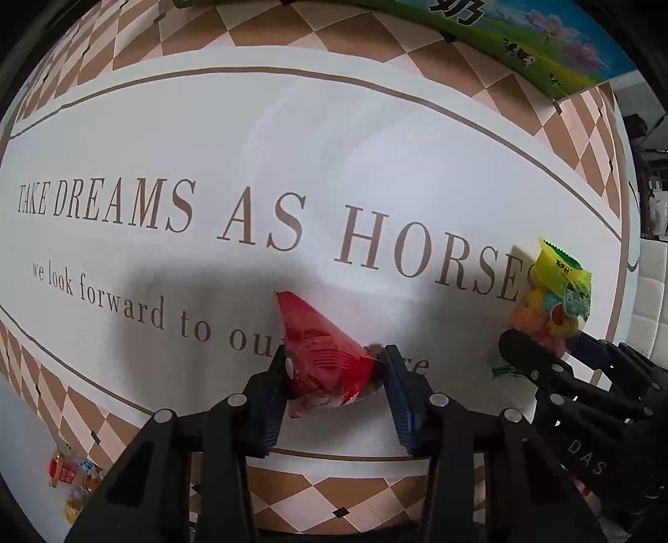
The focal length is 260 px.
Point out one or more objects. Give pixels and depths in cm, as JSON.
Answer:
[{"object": "red snack packet", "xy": [321, 346], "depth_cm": 9.2}, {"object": "tablecloth", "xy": [292, 166], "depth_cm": 9.7}]

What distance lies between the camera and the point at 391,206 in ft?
0.339

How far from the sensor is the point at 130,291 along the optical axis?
96 millimetres

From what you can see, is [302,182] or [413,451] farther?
[302,182]

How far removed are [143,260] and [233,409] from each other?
0.262 ft

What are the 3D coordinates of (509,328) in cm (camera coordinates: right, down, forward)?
(10.0, 2.6, 12.2)

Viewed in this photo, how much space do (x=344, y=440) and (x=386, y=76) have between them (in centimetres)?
18.7

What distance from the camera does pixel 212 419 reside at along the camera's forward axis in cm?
6.6

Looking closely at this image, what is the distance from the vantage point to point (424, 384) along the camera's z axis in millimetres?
87

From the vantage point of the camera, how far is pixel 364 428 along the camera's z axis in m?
0.119

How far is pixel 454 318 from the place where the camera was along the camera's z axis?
0.379ft

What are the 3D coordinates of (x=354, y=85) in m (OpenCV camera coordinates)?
(0.008, -0.092, 0.094)

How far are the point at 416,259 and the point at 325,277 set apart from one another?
40 mm

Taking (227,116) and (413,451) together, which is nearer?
(413,451)

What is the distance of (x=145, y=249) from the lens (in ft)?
0.310

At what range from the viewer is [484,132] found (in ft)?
0.338

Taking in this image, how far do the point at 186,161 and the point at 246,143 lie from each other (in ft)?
0.096
